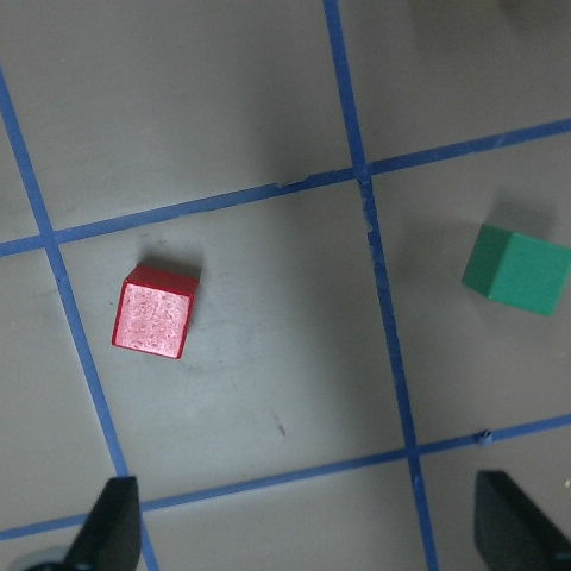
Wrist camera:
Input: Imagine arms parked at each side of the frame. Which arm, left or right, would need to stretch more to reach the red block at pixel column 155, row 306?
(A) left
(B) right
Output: (B) right
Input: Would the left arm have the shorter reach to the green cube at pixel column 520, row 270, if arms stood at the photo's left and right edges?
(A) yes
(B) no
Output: (B) no
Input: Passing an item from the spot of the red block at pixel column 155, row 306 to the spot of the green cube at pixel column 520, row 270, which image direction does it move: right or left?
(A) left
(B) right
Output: (B) right
